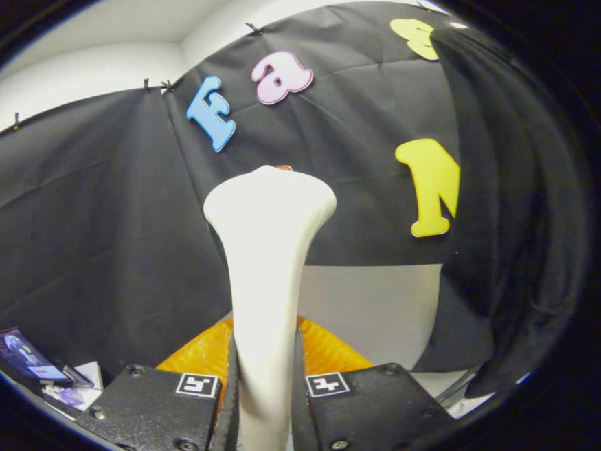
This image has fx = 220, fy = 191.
When you look at this photo, can you tell me which of the two, pixel [305, 154] or the white garment steamer at [267, 274], is positioned farther away from the camera that took it?
A: pixel [305, 154] B: the white garment steamer at [267, 274]
=> A
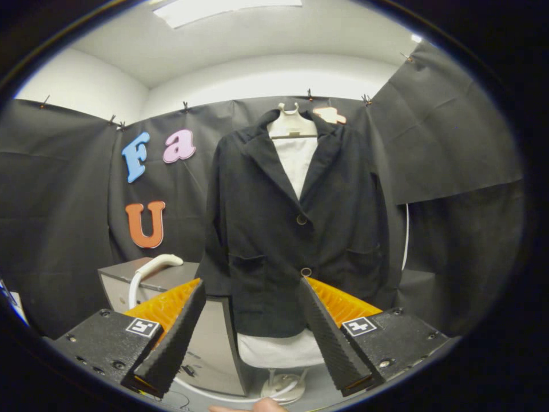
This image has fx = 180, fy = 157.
When you look at this photo, can you tell me which of the two, pixel [193, 239] or the grey box at [143, 285], is positioned farther away from the camera that took it?
A: the grey box at [143, 285] B: pixel [193, 239]
=> B
